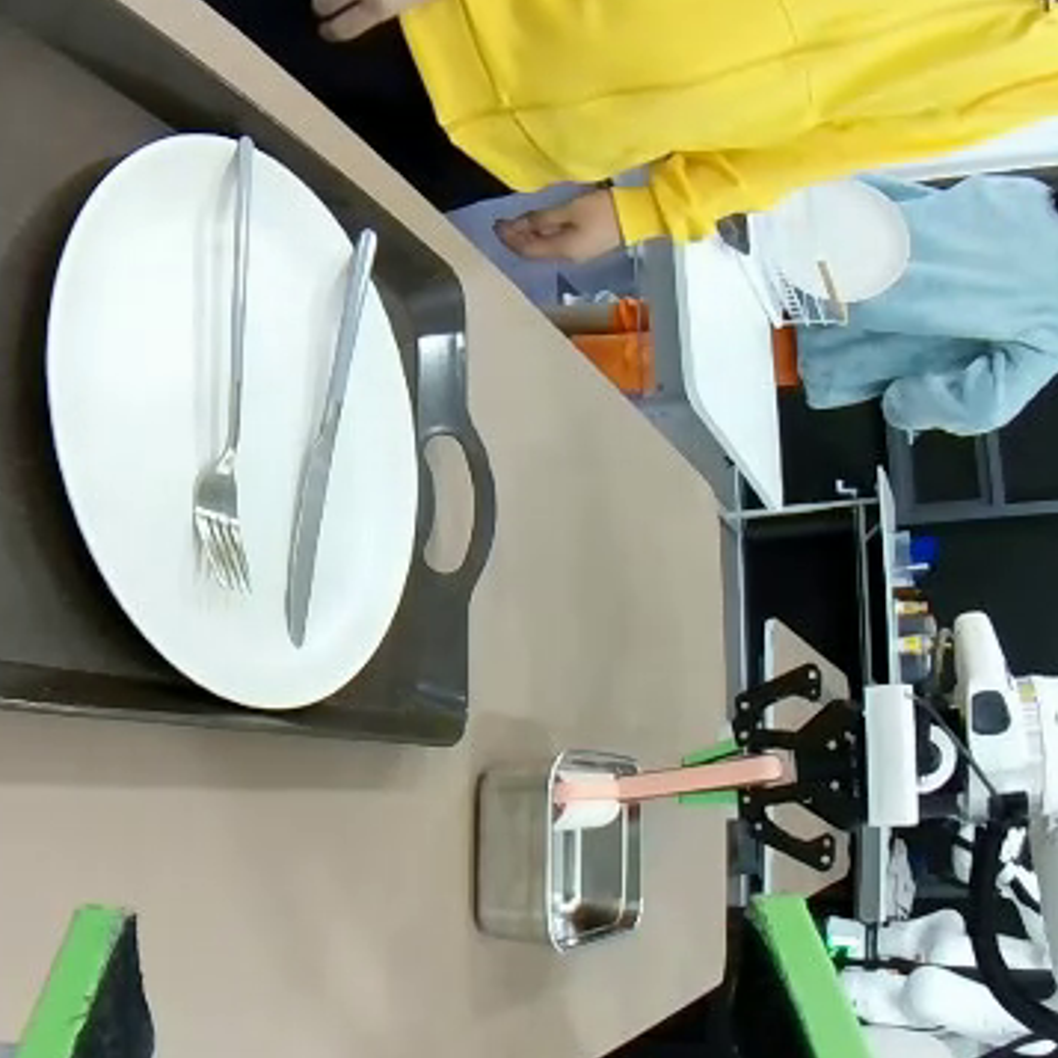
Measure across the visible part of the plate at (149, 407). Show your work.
True size ≈ 25.2 cm
Edge pixels: (169, 137), (294, 707)
Apparent size = √((294 − 169)² + (707 − 137)²) = 584 px
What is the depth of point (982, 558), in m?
4.395
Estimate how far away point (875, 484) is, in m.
4.669
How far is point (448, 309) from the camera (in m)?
0.626
